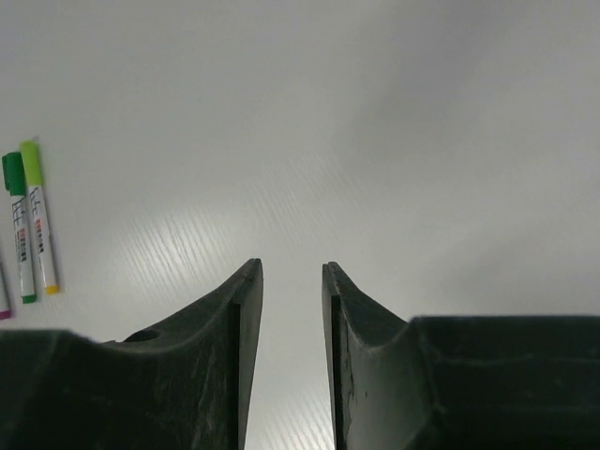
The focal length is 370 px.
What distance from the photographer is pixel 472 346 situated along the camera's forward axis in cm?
3.7

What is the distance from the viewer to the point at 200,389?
7.0 cm

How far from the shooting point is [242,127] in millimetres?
286

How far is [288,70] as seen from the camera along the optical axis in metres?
0.28

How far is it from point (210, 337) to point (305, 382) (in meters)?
0.22

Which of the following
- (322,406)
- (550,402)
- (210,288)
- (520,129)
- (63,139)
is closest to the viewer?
(550,402)

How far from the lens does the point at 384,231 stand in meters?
0.26

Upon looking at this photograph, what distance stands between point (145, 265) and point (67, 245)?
0.08 meters

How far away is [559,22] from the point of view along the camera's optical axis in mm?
232

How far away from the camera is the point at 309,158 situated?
0.893 ft

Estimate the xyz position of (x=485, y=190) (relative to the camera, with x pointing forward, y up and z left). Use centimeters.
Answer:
(24.2, 2.1, -11.7)

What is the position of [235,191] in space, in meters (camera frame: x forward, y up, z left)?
(0.287, 0.024, 0.055)

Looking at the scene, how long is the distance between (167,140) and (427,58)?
0.689 ft

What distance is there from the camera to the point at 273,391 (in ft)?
0.91

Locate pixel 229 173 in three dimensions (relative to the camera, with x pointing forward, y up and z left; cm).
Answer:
(28.8, 3.8, 6.1)

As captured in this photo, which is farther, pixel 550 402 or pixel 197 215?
pixel 197 215

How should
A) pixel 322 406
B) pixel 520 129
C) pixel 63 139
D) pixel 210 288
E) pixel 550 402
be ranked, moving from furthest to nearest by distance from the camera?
1. pixel 63 139
2. pixel 210 288
3. pixel 322 406
4. pixel 520 129
5. pixel 550 402

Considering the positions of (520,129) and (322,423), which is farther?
(322,423)

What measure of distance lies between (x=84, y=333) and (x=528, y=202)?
14.42 inches

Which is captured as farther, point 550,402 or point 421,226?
point 421,226

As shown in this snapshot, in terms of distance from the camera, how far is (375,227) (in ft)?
0.85

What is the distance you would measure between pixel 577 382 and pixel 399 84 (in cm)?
25.1

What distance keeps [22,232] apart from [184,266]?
0.17m
